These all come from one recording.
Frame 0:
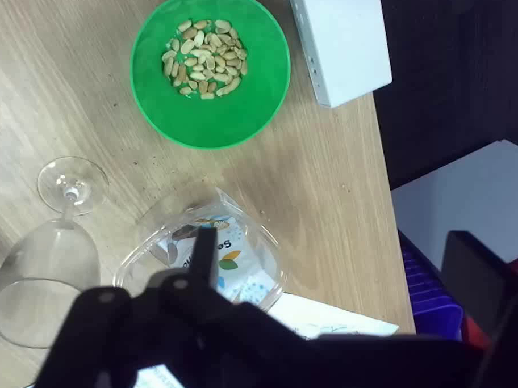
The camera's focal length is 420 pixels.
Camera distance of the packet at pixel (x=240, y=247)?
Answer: about 446 millimetres
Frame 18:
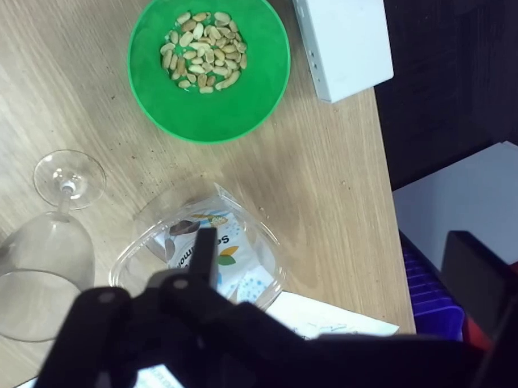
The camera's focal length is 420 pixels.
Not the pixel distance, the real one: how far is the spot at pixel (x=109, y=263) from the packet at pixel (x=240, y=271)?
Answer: about 239 millimetres
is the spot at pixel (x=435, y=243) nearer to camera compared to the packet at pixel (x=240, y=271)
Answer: no
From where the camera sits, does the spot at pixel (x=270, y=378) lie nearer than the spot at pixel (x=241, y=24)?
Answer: yes
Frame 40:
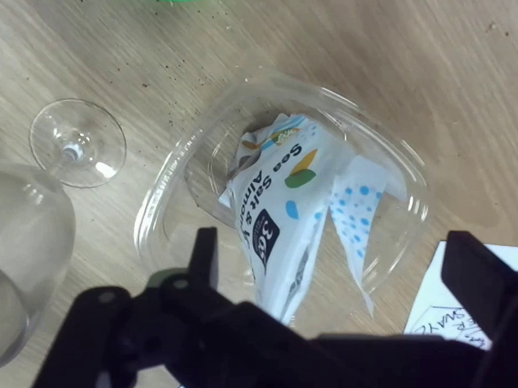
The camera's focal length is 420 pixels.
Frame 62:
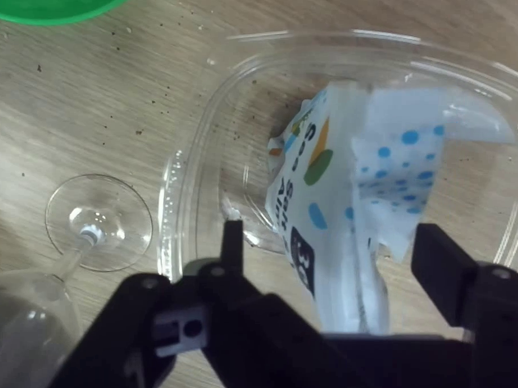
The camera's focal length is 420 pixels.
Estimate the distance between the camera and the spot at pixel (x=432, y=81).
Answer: about 271 millimetres
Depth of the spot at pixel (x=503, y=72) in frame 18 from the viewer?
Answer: about 1601 millimetres
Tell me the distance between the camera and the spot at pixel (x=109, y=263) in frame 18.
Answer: about 561 millimetres
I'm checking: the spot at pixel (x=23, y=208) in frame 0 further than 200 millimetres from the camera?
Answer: yes
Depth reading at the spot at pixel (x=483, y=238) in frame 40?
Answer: about 423 millimetres
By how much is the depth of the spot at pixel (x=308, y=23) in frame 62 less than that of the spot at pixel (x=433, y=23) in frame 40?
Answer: 74 millimetres
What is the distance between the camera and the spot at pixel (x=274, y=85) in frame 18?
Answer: about 434 millimetres
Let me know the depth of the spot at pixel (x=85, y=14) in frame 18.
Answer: about 411 millimetres
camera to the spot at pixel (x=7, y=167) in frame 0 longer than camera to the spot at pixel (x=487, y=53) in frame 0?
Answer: no
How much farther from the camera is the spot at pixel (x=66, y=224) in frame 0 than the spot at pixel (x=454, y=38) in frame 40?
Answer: 63 millimetres
